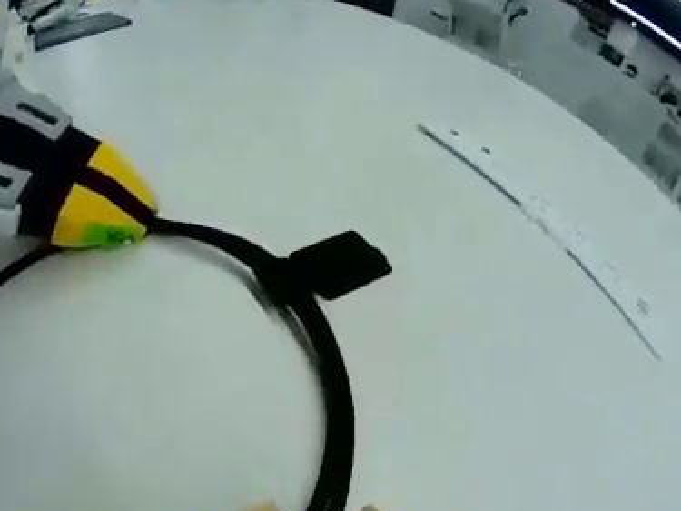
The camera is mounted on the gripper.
proximity winner the point at (487, 99) vs the point at (148, 250): point at (148, 250)
farther one between the point at (338, 35) and the point at (474, 266): point at (338, 35)
the point at (487, 99) distance from the point at (345, 48) (millimetres): 224
